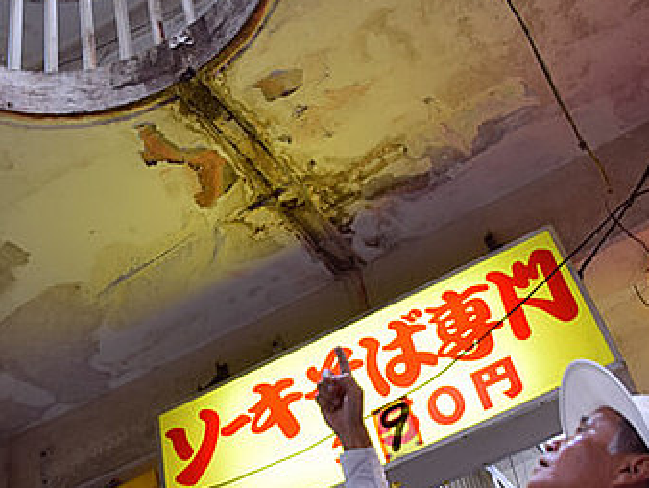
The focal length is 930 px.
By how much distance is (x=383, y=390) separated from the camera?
13.5 ft

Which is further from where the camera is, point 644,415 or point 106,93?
point 106,93

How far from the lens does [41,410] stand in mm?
5608

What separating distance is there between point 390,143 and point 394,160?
11cm

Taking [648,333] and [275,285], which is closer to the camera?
[275,285]

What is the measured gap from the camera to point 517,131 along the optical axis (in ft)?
15.6

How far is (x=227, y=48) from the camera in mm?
4218

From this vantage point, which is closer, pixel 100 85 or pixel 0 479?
pixel 100 85

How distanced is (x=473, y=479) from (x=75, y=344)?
158 inches

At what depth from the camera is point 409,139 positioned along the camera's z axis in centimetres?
470

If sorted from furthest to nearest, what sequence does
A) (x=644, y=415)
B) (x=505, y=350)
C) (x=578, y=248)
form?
(x=578, y=248) > (x=505, y=350) > (x=644, y=415)

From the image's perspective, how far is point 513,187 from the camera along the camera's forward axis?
5.02m

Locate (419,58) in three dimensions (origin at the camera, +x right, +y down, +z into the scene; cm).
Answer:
(45, -88, 442)

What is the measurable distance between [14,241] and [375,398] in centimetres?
204

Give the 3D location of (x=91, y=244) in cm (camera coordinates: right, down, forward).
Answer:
(-123, 1, 482)

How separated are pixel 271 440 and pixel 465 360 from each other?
944 mm

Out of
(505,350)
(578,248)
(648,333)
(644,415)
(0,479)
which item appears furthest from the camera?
(648,333)

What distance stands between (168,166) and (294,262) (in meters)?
0.95

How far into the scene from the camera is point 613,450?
2309 millimetres

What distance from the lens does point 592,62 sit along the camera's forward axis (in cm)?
455

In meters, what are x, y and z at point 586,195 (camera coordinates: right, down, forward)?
(1.33, -0.25, 4.82)

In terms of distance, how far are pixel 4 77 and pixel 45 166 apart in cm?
46

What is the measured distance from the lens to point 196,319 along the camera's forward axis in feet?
17.3
